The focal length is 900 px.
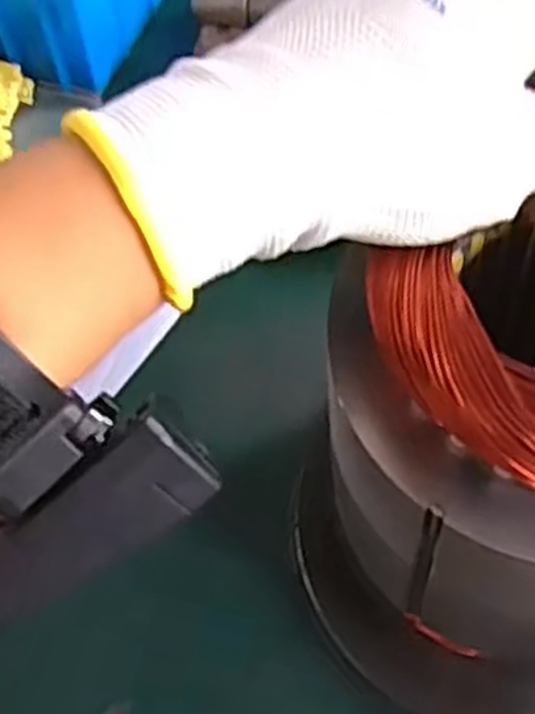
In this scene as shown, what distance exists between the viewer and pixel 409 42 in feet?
0.708

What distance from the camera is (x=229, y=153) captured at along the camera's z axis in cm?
21.3

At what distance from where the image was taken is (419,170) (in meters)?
0.228

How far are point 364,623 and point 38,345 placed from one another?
0.210 m

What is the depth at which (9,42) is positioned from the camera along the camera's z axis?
21.47 inches

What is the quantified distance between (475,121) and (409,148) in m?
0.019

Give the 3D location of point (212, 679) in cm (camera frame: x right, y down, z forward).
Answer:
(-2.3, 13.6, 37.5)

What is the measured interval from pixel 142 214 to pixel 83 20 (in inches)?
14.07

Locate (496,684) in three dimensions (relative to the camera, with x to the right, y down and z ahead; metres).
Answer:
(0.089, 0.128, 0.333)

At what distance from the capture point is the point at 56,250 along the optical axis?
20.1 centimetres

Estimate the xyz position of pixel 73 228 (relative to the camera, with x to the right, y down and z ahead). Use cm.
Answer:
(-4.0, -2.7, 20.3)

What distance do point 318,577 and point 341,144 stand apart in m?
0.213

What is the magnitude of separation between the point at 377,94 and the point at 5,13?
375 mm

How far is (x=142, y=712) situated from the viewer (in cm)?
36.8

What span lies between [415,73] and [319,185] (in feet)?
0.113

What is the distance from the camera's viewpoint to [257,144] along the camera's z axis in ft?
0.703

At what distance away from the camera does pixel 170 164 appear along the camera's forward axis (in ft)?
0.683

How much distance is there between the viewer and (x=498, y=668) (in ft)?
1.093
